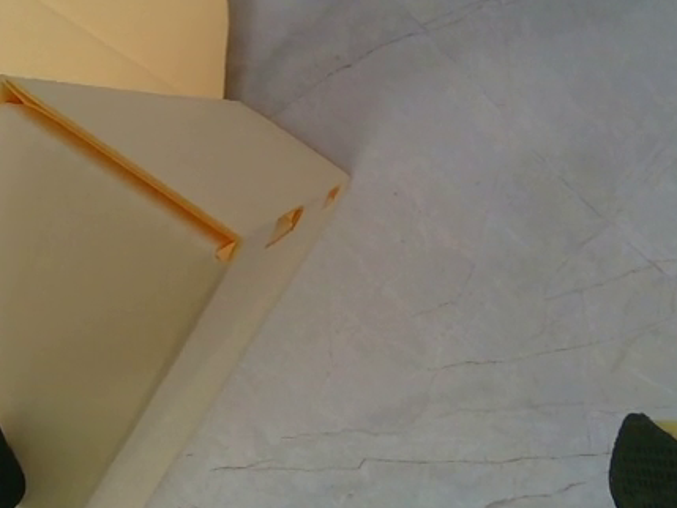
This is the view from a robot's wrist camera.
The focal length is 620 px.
Is the paper box seen at column 73, row 284 further back in the scene than pixel column 590, row 332? (yes/no) no
Is pixel column 248, row 22 further back in the scene than pixel column 205, row 239? (yes/no) yes
Is pixel column 400, row 507 further back in the scene than pixel column 644, row 459? (yes/no) yes
Has pixel column 396, row 433 got more than 80 mm of space between it and the camera? (yes/no) yes
